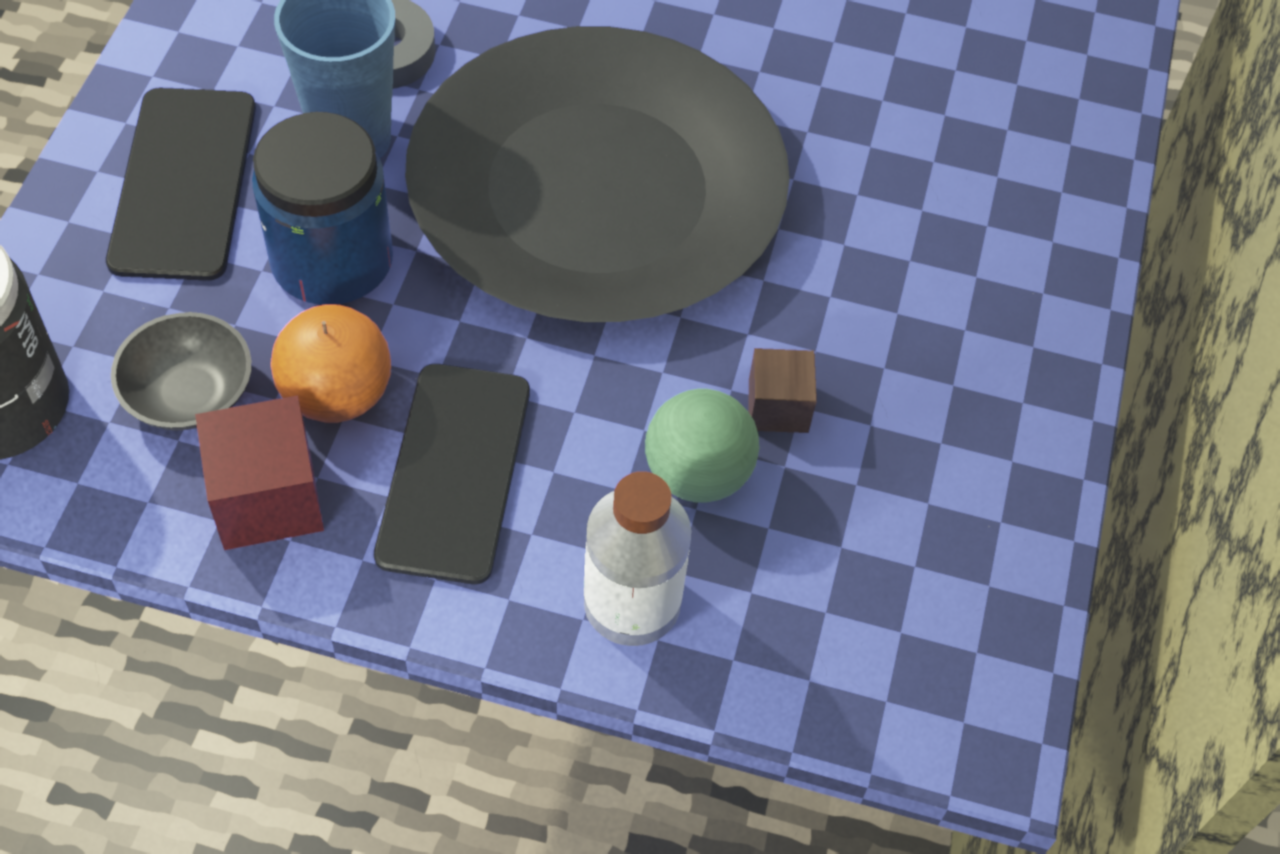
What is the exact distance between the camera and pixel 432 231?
1.103 m

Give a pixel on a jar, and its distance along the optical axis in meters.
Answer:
[322, 208], 1.015 meters

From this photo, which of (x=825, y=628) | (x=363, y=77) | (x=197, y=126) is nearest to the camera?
(x=825, y=628)

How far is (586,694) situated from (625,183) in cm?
36.5

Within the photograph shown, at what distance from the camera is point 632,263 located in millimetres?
1121

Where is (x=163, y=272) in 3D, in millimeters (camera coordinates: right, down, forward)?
(-301, -98, 1096)

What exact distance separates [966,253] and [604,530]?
37.1 cm

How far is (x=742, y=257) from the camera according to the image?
1105 millimetres

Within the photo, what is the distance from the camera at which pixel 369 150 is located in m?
1.032

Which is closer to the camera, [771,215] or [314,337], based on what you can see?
[314,337]

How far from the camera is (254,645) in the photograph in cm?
181.8

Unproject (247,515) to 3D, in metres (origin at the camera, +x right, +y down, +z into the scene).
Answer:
(-0.221, 0.050, 0.976)

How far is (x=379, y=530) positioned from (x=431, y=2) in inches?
17.03

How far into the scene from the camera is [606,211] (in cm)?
114.2

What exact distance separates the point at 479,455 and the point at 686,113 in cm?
30.4

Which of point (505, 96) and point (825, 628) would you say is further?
point (505, 96)

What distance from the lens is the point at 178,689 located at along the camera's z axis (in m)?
1.788

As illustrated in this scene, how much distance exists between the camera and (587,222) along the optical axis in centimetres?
113.7
